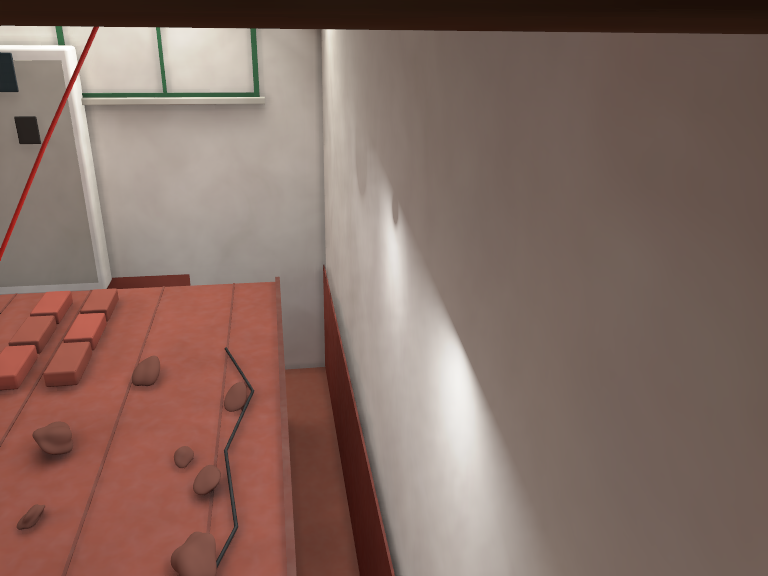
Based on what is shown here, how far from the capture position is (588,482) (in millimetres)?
567

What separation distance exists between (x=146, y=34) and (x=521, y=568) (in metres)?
2.89

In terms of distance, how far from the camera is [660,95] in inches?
17.09

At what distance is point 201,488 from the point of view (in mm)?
1672

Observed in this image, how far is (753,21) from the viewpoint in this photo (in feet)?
0.38

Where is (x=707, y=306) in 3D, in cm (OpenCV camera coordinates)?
(19.4, 1.1, 39.7)

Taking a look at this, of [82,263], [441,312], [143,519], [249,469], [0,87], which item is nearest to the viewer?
[441,312]

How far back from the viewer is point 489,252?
799 mm

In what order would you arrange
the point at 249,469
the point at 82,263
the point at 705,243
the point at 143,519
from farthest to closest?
1. the point at 82,263
2. the point at 249,469
3. the point at 143,519
4. the point at 705,243

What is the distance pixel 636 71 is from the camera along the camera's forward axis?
46.1cm

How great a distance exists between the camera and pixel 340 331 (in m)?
2.85

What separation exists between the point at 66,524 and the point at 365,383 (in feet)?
2.93

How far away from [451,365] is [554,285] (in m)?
0.41

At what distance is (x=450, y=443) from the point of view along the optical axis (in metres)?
1.04

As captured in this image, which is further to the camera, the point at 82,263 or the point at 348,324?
the point at 82,263

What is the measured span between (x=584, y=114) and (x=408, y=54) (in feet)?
2.38

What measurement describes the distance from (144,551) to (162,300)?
55.93 inches

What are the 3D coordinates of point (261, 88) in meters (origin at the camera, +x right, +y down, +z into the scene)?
(-0.573, -0.933, 3.106)

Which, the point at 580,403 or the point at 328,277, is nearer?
the point at 580,403

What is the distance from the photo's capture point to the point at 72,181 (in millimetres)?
3004

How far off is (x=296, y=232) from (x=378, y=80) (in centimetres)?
193.1

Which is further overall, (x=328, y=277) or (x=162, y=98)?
(x=328, y=277)

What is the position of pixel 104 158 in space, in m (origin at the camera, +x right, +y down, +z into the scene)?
(-1.311, -0.608, 3.115)
